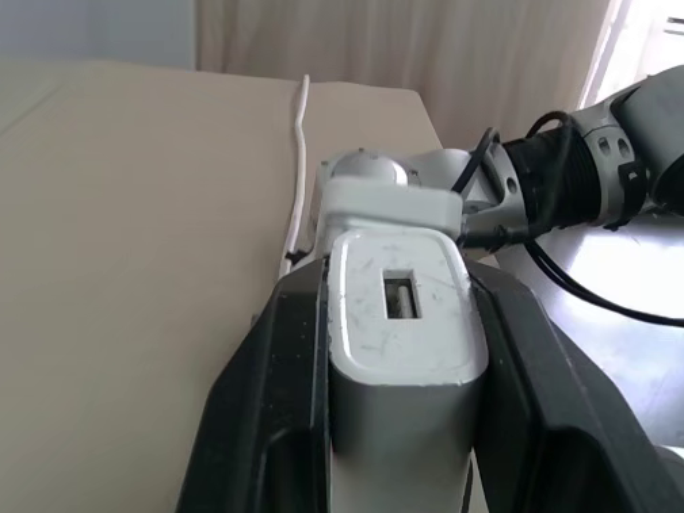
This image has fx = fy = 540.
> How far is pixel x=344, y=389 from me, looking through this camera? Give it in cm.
7.0
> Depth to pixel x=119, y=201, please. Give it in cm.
39.7
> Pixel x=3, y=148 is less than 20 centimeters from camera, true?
No
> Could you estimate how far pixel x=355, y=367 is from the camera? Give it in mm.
70
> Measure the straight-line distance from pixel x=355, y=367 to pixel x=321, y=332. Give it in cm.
0.6
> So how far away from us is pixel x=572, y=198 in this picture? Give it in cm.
28.1
